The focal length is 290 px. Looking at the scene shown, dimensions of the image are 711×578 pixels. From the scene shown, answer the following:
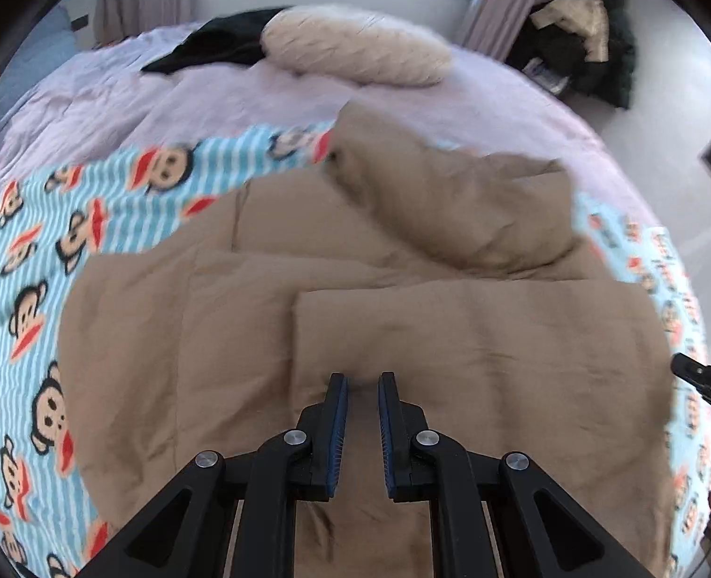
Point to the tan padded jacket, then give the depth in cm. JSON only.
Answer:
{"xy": [409, 325], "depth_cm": 14.3}

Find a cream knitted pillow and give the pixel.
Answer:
[357, 52]

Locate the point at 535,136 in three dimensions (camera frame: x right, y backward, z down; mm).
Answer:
(344, -425, -303)

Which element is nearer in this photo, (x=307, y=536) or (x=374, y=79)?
(x=307, y=536)

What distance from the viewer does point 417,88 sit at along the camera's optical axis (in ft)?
1.332

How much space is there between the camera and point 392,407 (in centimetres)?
9.1

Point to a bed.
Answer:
(141,109)

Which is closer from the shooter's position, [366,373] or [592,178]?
[366,373]

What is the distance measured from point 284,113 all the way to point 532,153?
38.4 cm

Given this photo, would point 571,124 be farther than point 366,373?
Yes

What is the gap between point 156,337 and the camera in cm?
12.0

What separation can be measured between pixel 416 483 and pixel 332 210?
15.4cm

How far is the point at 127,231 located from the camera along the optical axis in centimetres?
18.7

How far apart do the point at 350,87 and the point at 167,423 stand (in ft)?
1.486

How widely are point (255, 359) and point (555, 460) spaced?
0.603 feet

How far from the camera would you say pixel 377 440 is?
11.9cm

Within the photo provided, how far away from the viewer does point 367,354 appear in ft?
0.441

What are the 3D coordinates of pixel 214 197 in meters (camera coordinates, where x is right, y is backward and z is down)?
(-0.118, -0.214, -0.077)

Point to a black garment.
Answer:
(212, 48)

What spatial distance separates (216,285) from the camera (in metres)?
0.137

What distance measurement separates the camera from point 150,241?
0.622ft
